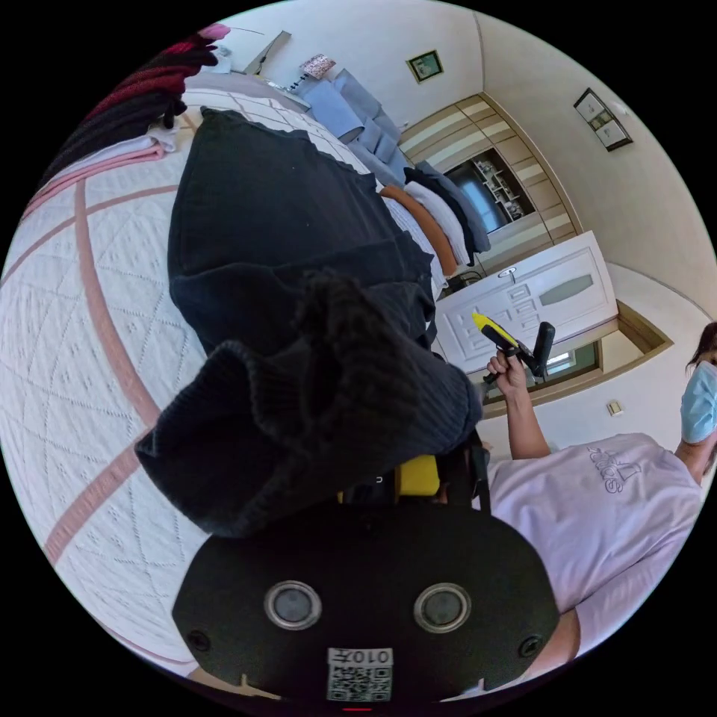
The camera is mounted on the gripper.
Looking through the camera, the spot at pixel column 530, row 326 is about 1745 mm away.
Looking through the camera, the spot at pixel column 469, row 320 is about 2065 mm away.
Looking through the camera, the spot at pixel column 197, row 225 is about 116 mm away.
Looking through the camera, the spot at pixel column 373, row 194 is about 484 mm away.
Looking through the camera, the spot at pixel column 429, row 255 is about 535 mm away.
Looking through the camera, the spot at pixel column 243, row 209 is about 153 mm away.
